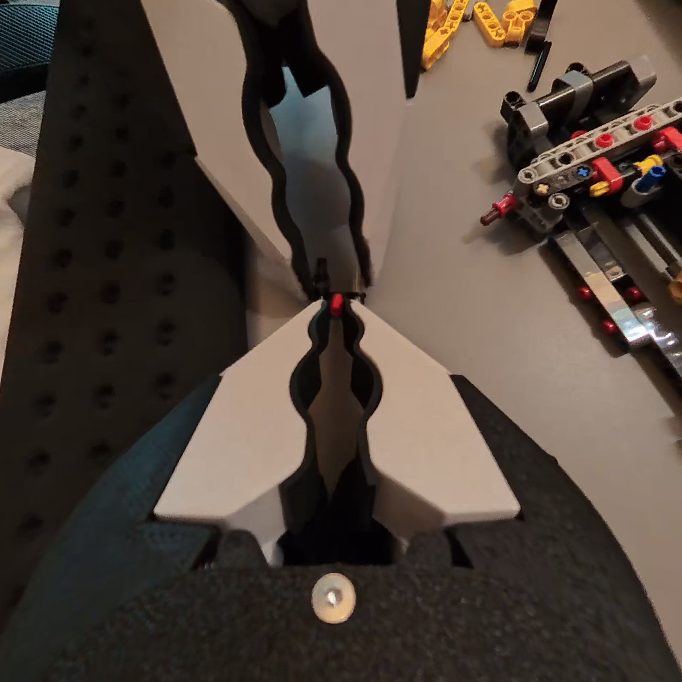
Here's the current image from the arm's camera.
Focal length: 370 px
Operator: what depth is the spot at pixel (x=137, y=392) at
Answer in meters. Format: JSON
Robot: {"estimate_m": 0.138}
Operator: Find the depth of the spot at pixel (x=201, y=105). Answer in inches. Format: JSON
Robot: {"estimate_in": 4.5}
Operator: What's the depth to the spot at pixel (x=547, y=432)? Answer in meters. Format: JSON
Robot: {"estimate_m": 0.139}
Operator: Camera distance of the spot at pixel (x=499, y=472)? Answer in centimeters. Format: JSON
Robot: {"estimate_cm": 7.0}
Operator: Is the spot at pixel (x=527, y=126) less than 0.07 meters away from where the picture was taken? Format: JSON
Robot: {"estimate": false}
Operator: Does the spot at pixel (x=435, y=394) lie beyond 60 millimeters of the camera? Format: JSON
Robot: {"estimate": true}
